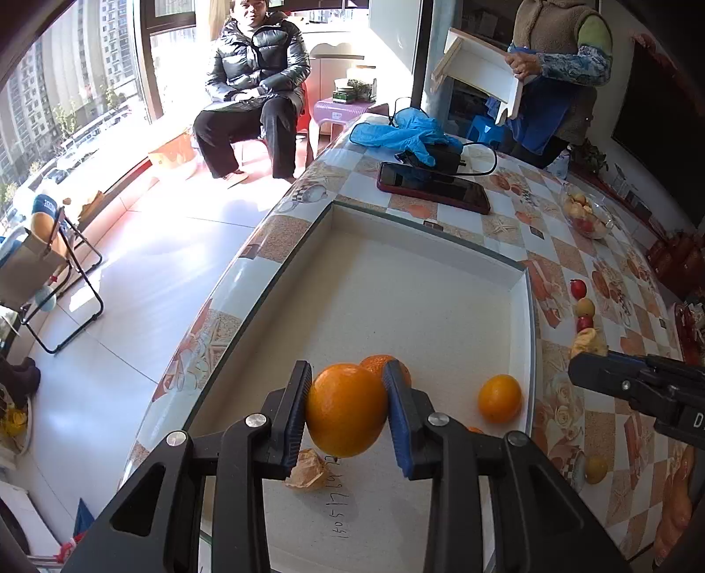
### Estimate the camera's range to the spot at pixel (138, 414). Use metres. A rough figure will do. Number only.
0.62

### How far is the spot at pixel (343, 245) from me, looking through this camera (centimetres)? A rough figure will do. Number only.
26

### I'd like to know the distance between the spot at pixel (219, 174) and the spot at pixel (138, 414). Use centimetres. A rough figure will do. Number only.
116

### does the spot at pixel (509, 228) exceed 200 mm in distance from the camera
Yes.

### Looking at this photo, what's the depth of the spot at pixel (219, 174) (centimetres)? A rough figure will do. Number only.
118

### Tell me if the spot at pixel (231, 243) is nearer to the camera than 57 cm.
No.

